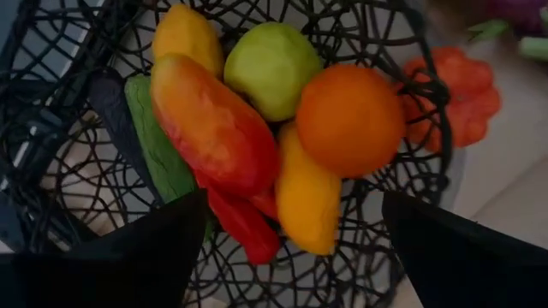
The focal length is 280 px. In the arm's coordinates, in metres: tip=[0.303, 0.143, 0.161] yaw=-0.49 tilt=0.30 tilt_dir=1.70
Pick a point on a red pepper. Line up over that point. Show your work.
Red pepper: at (244, 224)
Going straight down, the gripper lands at: (313, 167)
Gap right in the picture ≈ -0.059 m
Gap up in the picture ≈ -0.052 m
Picture right, in the arm's axes = (cos(yaw), sin(yaw)) = (cos(-0.49), sin(-0.49)) = (0.882, -0.471)
Picture up, in the arm's axes = (-sin(yaw), cos(yaw)) = (0.471, 0.882)
Move = gap right × picture right + gap up × picture up = -0.059 × (0.882, -0.471) + (-0.052) × (0.471, 0.882) = (-0.077, -0.018) m
New position = tip + move = (0.303, 0.143) + (-0.077, -0.018) = (0.226, 0.125) m
Distance to move = √((-0.077)² + (-0.018)²) = 0.079 m
Lined up before the move (within 0.02 m)? 0.079 ≥ 0.02, so no
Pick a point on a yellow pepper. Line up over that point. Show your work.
Yellow pepper: at (306, 198)
Going straight down, the gripper lands at: (313, 167)
Gap right in the picture ≈ -0.005 m
Gap up in the picture ≈ -0.024 m
Picture right, in the arm's axes = (cos(yaw), sin(yaw)) = (cos(-0.49), sin(-0.49)) = (0.882, -0.471)
Picture up, in the arm's axes = (-sin(yaw), cos(yaw)) = (0.471, 0.882)
Move = gap right × picture right + gap up × picture up = -0.005 × (0.882, -0.471) + (-0.024) × (0.471, 0.882) = (-0.016, -0.019) m
New position = tip + move = (0.303, 0.143) + (-0.016, -0.019) = (0.287, 0.124) m
Distance to move = √((-0.016)² + (-0.019)²) = 0.025 m
Lined up before the move (within 0.02 m)? 0.025 ≥ 0.02, so no
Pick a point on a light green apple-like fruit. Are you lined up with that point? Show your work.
Light green apple-like fruit: at (273, 69)
Going straight down, the gripper lands at: (313, 167)
Gap right in the picture ≈ -0.027 m
Gap up in the picture ≈ 0.070 m
Picture right, in the arm's axes = (cos(yaw), sin(yaw)) = (cos(-0.49), sin(-0.49)) = (0.882, -0.471)
Picture up, in the arm's axes = (-sin(yaw), cos(yaw)) = (0.471, 0.882)
Move = gap right × picture right + gap up × picture up = -0.027 × (0.882, -0.471) + 0.070 × (0.471, 0.882) = (0.009, 0.074) m
New position = tip + move = (0.303, 0.143) + (0.009, 0.074) = (0.312, 0.217) m
Distance to move = √(0.009² + 0.074²) = 0.075 m
Lined up (within 0.02 m)? 0.075 ≥ 0.02, so no
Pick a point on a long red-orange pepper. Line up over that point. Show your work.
Long red-orange pepper: at (214, 128)
Going straight down, the gripper lands at: (313, 167)
Gap right in the picture ≈ -0.066 m
Gap up in the picture ≈ 0.030 m
Picture right, in the arm's axes = (cos(yaw), sin(yaw)) = (cos(-0.49), sin(-0.49)) = (0.882, -0.471)
Picture up, in the arm's axes = (-sin(yaw), cos(yaw)) = (0.471, 0.882)
Move = gap right × picture right + gap up × picture up = -0.066 × (0.882, -0.471) + 0.030 × (0.471, 0.882) = (-0.044, 0.058) m
New position = tip + move = (0.303, 0.143) + (-0.044, 0.058) = (0.259, 0.201) m
Distance to move = √((-0.044)² + 0.058²) = 0.073 m
Lined up before the move (within 0.02 m)? 0.073 ≥ 0.02, so no
